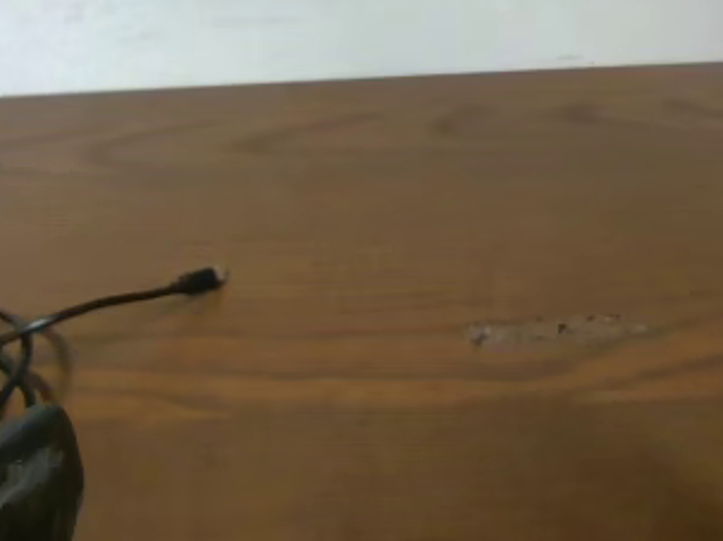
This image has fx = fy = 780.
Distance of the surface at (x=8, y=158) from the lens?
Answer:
approximately 563 millimeters
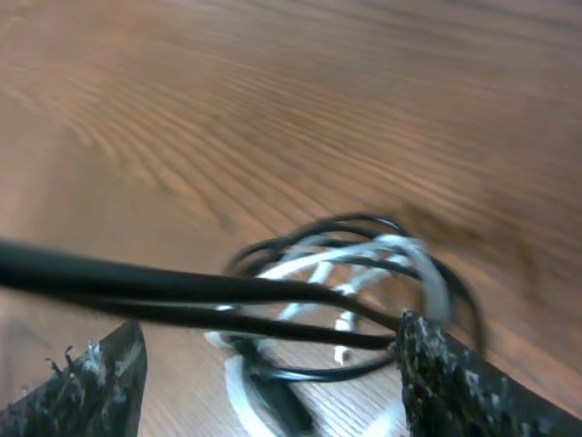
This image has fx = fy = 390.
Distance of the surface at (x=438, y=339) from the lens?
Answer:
approximately 83 millimeters
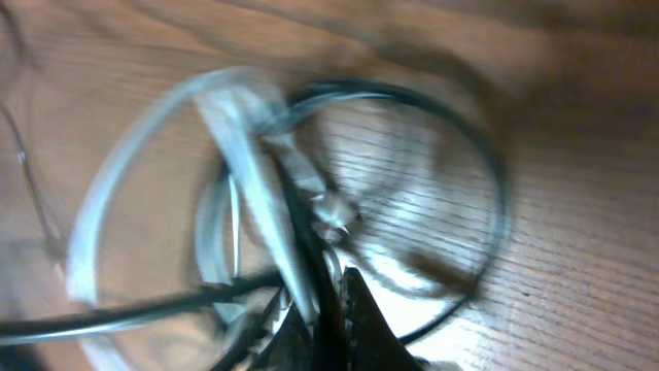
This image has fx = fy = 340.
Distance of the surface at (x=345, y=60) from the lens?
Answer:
approximately 132 millimeters
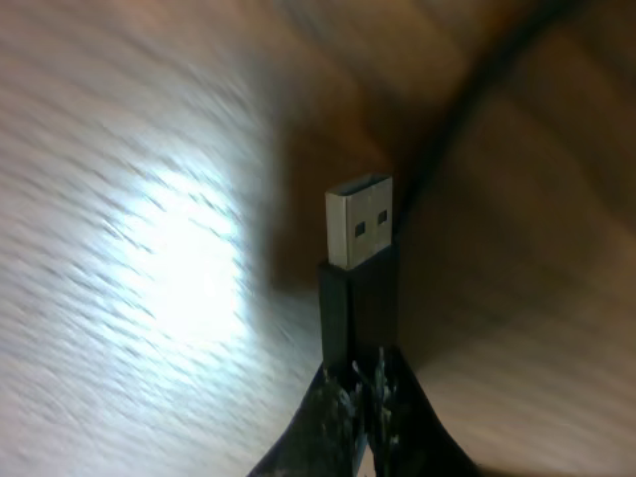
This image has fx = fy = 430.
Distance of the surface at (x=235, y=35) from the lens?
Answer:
approximately 72 millimeters
